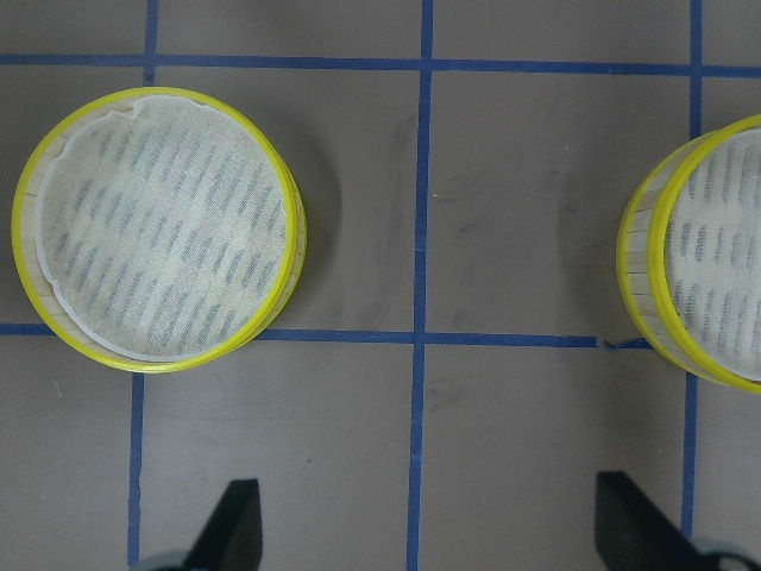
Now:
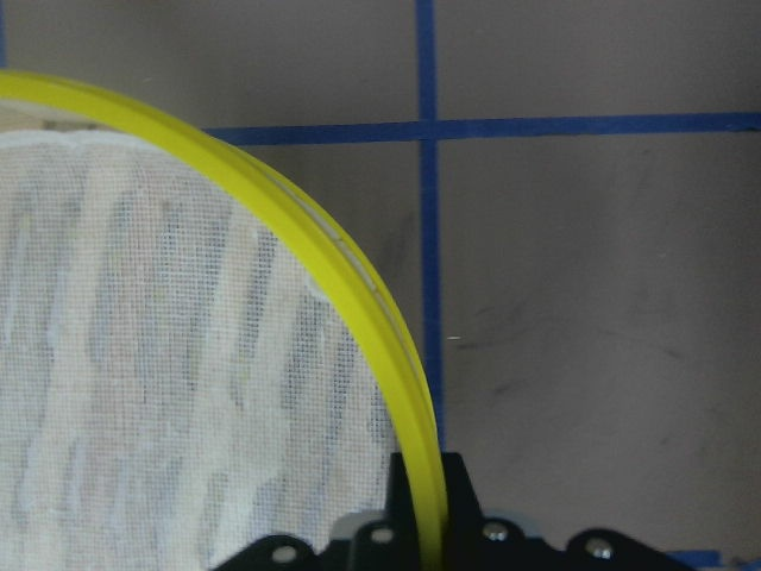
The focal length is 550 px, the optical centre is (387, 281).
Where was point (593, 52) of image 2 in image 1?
[529, 22]
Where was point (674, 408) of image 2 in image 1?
[571, 244]
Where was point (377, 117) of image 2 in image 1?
[394, 54]
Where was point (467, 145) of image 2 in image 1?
[449, 75]
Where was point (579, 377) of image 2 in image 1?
[513, 223]
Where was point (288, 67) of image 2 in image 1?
[340, 20]
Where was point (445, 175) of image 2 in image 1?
[435, 92]
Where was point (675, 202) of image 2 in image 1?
[576, 116]
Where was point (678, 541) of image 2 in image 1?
[571, 330]
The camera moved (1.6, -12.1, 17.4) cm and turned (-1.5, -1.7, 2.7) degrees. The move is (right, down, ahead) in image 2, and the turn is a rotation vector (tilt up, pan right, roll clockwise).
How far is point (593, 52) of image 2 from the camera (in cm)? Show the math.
Same point in image 1: (529, 22)
Lens distortion: small
With the camera's turn undone = (529, 22) rotated by (1.5, 1.7, -2.7) degrees = (536, -5)
Disparity in x = 536 - 593 = -57 px
Pixels from centre = 536 - 387 = 149 px
Depth = (focal length * move right - pixels from centre * move ahead) / disparity = (550 * 1.6 - 149 * 17.4) / (-57) = (880 - 2592.6) / (-57) = -1712.6 / (-57) = 30.0 cm
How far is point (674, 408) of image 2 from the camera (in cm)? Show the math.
Same point in image 1: (571, 244)
Lens distortion: small
With the camera's turn undone = (571, 244) rotated by (1.5, 1.7, -2.7) degrees = (587, 220)
Disparity in y = 220 - 408 = -188 px
Pixels from centre = 220 - 281 = -61 px
Depth = (focal length * move down - pixels from centre * move ahead) / disparity = (550 * (-12.1) - (-61) * 17.4) / (-188) = (-6655 - (-1061.4)) / (-188) = -5593.6 / (-188) = 29.8 cm
